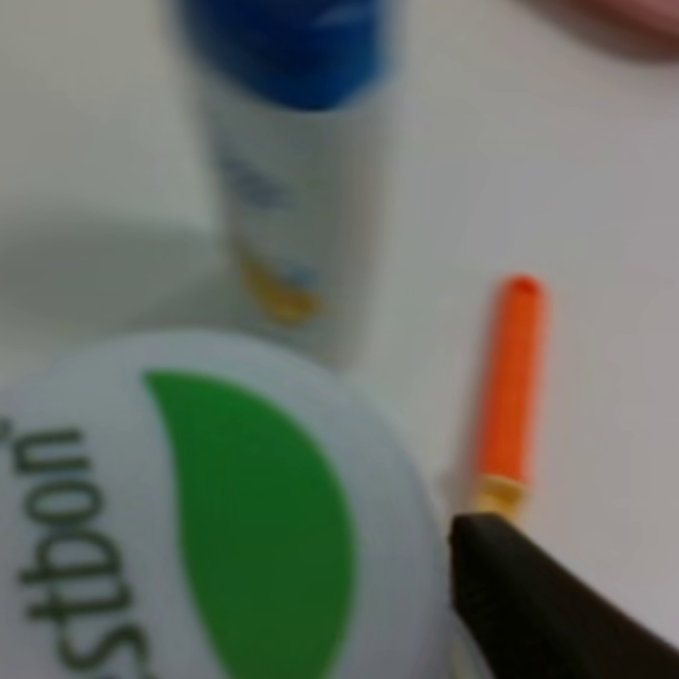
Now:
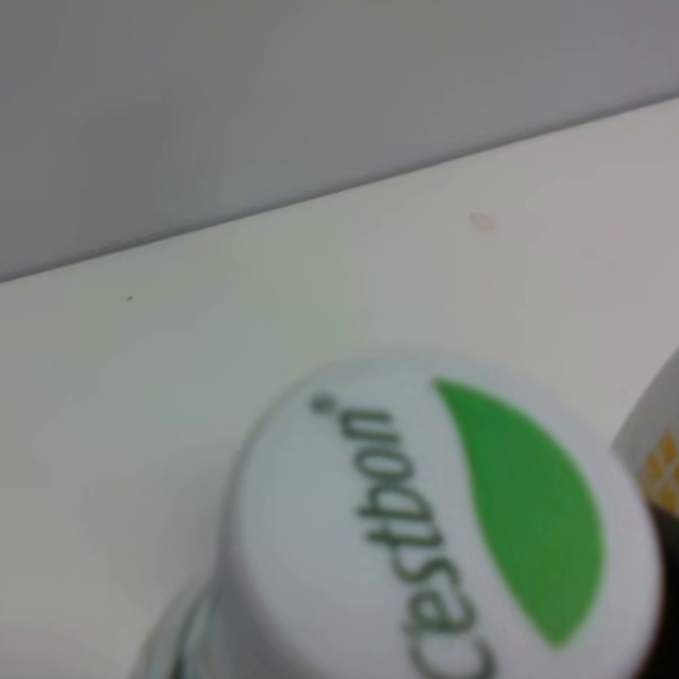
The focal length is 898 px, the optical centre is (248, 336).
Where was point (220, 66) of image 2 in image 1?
out of view
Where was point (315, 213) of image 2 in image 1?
out of view
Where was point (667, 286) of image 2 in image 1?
out of view
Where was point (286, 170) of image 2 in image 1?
out of view
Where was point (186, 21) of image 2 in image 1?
out of view
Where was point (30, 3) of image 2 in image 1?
out of view
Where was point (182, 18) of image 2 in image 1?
out of view
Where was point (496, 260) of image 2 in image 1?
out of view
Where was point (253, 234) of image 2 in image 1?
out of view
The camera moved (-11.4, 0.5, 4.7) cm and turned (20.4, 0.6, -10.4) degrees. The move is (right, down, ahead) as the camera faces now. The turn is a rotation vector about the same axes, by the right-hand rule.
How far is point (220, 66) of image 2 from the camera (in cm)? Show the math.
Match in image 1: out of view, so can't triangulate
Depth by eye ≈ 40.5 cm
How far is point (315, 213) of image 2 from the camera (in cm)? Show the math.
Match in image 1: out of view, so can't triangulate
Depth by eye ≈ 47.8 cm
